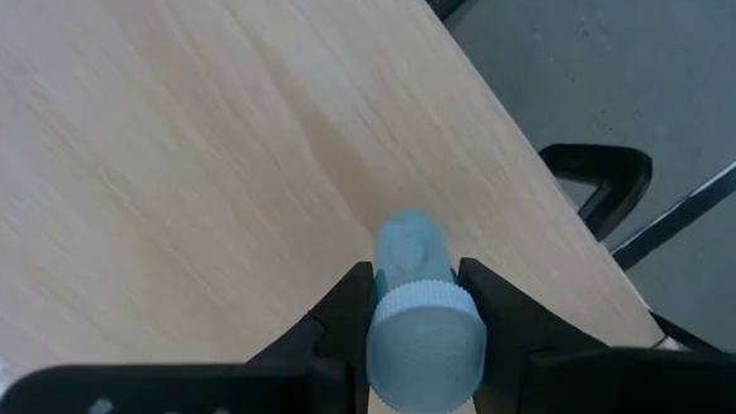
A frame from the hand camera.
The point at x=261, y=181 — depth in mm? Tell me briefly. 137 mm from the camera.
the point at x=633, y=185 further from lens than the point at x=81, y=114
Answer yes or no. Yes
From where the camera stands, is the point at x=387, y=205 or the point at x=628, y=137 closer? Tell me briefly. Going with the point at x=387, y=205.
Compute the depth of the point at x=372, y=57 in camera coordinates. Use mm. Tell me briefly. 131 mm, roughly.
